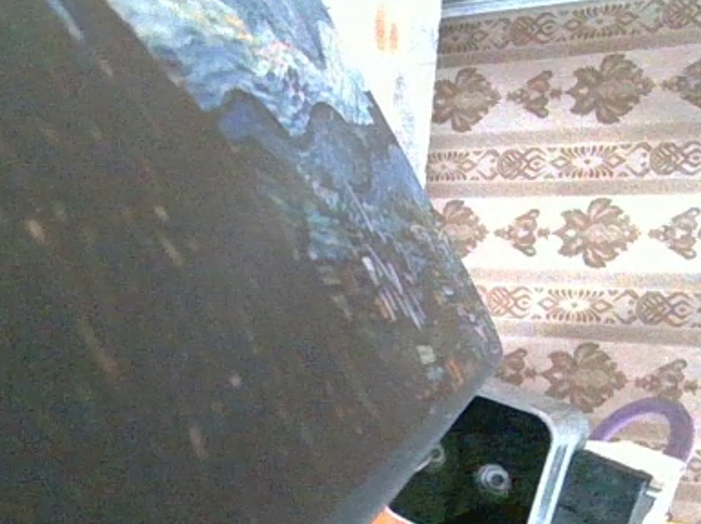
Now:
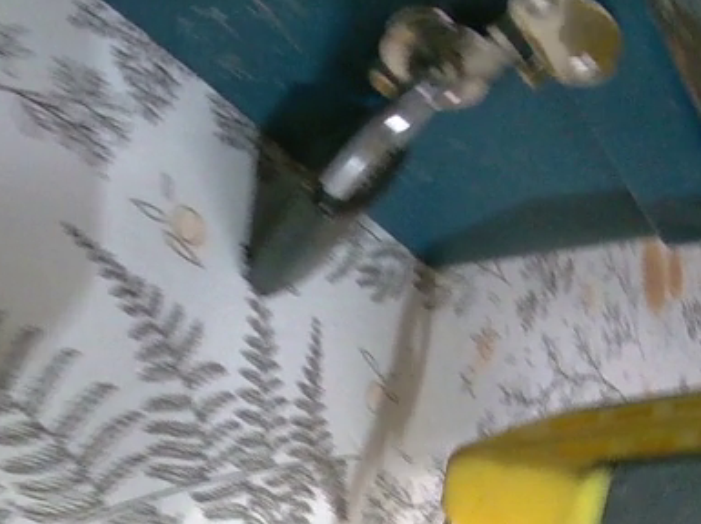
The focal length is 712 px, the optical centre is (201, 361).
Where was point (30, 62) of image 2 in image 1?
out of view
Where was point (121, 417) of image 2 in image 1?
out of view
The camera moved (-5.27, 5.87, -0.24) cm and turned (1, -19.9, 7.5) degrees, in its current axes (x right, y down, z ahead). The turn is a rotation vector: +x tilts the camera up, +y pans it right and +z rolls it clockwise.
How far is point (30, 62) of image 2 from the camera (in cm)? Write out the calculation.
Same point in image 1: out of view, so can't triangulate
Estimated depth: about 11.7 cm
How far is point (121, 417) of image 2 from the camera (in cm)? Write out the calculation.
Same point in image 1: out of view, so can't triangulate
Estimated depth: about 12.8 cm
